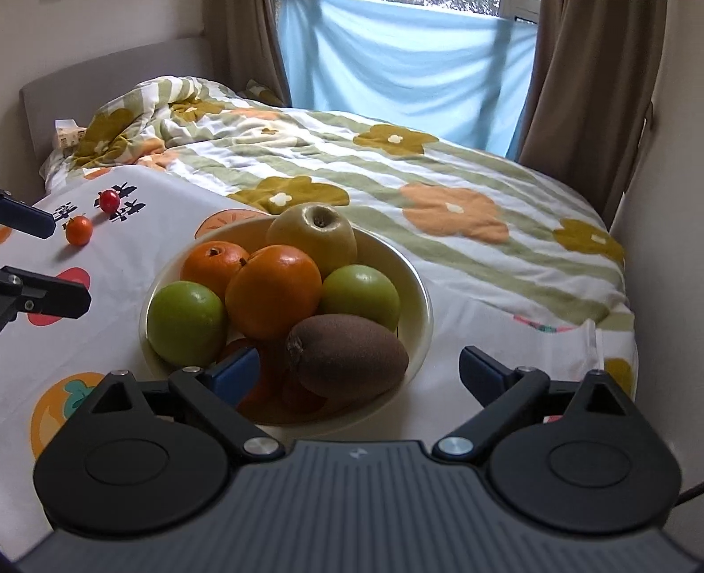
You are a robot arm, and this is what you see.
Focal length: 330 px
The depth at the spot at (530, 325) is 258 mm.
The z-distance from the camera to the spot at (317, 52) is 1382 mm.
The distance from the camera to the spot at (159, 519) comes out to 35 mm.
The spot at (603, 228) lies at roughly 819 mm from the camera.
